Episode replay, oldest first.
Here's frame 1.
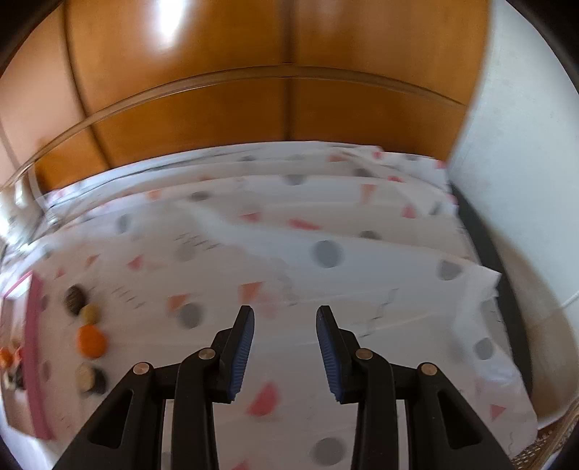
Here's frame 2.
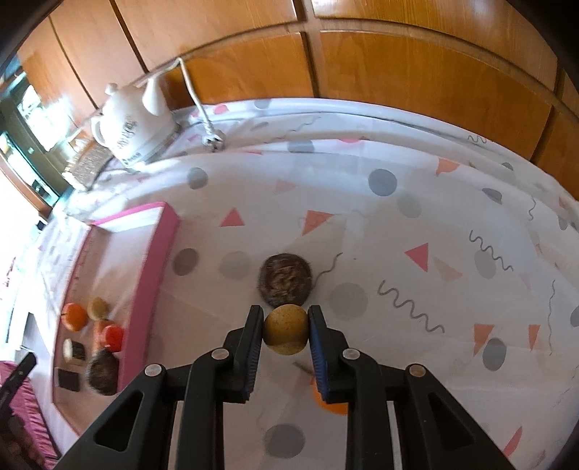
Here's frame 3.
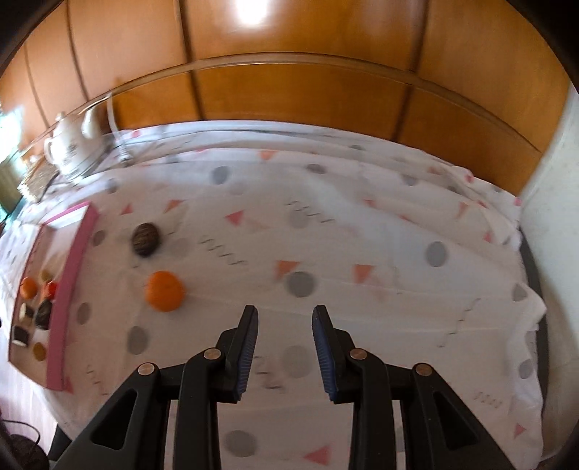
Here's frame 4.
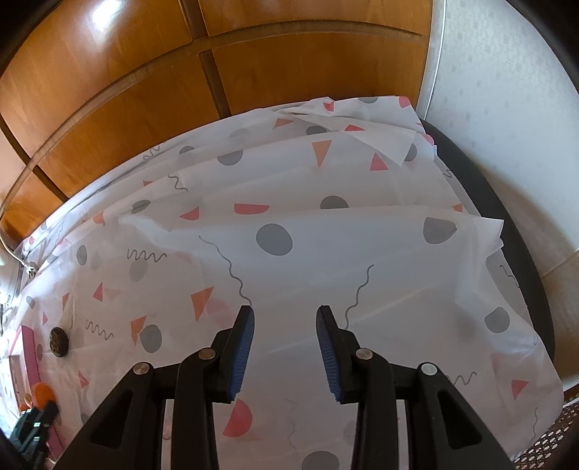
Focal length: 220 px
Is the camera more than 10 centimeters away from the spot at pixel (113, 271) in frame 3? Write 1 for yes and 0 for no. 1
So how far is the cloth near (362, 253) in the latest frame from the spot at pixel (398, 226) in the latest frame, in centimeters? 3.7 centimeters
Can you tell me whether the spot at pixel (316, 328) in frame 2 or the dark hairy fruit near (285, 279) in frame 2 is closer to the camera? The spot at pixel (316, 328) in frame 2
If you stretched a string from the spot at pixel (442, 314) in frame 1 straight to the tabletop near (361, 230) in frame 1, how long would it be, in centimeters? 15.0 centimeters
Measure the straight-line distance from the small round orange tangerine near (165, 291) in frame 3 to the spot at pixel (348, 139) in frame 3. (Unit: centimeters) 36.5 centimeters
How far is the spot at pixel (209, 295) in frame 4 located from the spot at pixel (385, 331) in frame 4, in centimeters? 16.1 centimeters
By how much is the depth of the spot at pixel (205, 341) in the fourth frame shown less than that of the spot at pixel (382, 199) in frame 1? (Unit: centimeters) 11.4 centimeters
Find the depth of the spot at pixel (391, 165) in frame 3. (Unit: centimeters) 32.5 centimeters
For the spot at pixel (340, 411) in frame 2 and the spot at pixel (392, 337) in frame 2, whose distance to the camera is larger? The spot at pixel (392, 337) in frame 2
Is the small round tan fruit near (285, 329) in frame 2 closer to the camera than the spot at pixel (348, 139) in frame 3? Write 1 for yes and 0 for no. 1
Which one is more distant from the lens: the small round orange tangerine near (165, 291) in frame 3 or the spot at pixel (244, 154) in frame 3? The spot at pixel (244, 154) in frame 3
